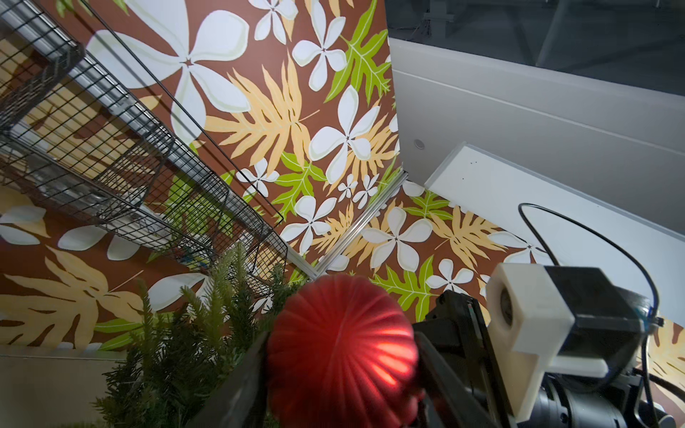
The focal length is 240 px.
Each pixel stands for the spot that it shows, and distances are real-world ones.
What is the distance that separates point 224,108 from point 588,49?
2131mm

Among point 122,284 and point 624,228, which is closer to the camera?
point 122,284

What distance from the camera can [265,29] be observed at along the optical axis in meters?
0.42

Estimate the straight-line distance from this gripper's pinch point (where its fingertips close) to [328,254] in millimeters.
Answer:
866

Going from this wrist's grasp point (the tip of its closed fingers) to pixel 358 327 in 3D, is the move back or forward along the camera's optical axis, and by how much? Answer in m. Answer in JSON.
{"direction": "back", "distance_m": 0.021}

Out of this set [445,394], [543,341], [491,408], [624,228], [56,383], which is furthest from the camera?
[624,228]

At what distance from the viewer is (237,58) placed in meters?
0.42

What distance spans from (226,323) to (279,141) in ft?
1.29

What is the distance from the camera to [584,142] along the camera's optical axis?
150.8 centimetres

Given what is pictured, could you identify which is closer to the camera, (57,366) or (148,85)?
(148,85)

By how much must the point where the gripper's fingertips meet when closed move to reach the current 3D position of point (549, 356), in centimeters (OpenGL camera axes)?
(9.7, -1.3, -1.6)

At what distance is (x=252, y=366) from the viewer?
69 mm

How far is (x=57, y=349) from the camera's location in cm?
44.4

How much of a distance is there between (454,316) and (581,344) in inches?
3.00

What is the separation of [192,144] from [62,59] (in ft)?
0.58

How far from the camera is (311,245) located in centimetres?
85.0

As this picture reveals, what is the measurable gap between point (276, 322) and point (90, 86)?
0.41 meters

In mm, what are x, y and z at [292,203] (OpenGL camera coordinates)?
(-136, 22, -685)

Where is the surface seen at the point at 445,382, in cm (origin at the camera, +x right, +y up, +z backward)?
(2.9, -4.4, -6.5)

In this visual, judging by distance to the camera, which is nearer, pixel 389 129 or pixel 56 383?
pixel 56 383

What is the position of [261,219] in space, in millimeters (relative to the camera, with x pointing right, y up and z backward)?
(-194, -18, -590)

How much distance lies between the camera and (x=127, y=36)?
32.2 cm

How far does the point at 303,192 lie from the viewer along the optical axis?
69.1 cm

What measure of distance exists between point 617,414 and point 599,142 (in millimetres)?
1961

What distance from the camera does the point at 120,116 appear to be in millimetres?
332

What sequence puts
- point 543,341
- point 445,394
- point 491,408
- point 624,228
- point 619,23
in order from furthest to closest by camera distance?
point 619,23, point 624,228, point 491,408, point 543,341, point 445,394

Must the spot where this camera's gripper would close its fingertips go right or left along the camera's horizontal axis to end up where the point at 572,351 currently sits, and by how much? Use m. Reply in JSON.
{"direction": "right", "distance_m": 0.105}
